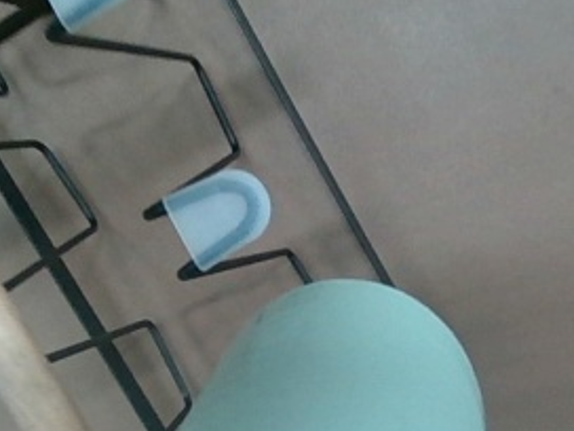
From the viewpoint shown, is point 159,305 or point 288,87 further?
point 159,305

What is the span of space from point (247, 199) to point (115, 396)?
0.211 m

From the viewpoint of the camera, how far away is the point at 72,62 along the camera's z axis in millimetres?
370

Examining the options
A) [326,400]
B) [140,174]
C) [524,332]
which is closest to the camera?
[326,400]

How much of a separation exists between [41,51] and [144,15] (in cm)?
4.9

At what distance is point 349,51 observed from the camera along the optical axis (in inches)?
13.66

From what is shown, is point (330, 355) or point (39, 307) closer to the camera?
point (330, 355)

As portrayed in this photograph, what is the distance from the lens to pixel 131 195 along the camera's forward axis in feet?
1.223

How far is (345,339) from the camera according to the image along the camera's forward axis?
0.156m

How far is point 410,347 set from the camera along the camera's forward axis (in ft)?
0.519

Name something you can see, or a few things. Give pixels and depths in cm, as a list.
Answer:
- grey-tipped pegs (220,216): 21.1 cm

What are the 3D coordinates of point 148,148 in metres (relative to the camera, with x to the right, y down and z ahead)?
(-0.059, -0.028, 0.369)

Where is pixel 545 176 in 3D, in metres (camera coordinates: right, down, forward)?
(0.109, -0.016, 0.337)

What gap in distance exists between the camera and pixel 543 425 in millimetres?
351

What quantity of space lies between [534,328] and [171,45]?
198mm

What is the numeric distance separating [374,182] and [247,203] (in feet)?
0.490

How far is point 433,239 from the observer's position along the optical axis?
35.0cm

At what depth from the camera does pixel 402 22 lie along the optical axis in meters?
0.341
